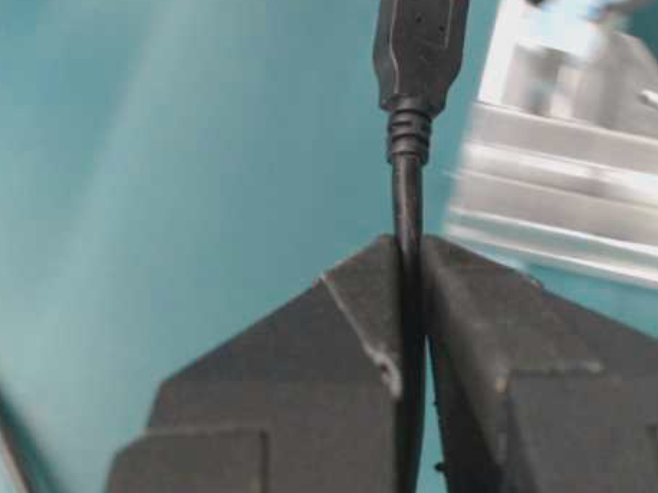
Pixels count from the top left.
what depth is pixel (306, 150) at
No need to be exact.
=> Its depth is about 26 centimeters.
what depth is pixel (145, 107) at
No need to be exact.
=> Its depth is about 26 centimeters.
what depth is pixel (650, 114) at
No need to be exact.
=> Its depth is about 23 centimeters.
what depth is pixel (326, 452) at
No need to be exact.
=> Its depth is about 7 centimeters.
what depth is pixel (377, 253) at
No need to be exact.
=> Its depth is about 13 centimeters.
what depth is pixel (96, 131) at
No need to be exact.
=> Its depth is about 26 centimeters.
